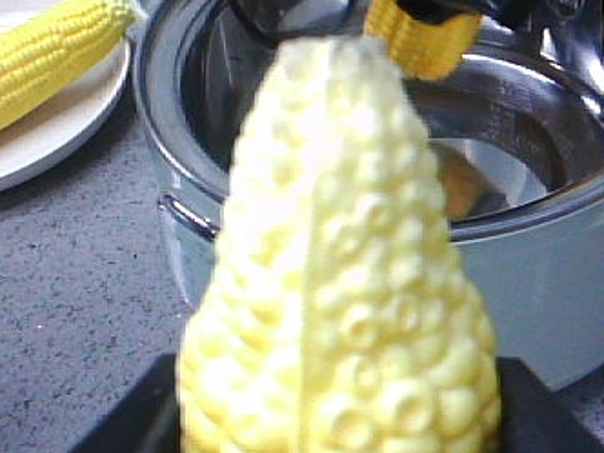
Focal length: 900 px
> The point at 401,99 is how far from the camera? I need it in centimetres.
approximately 10.0 cm
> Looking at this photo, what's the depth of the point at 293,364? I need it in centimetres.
approximately 8.9 cm
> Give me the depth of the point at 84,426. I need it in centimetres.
approximately 42.8 cm
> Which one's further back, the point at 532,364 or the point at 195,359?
the point at 532,364
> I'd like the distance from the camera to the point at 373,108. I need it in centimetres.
approximately 9.5 cm
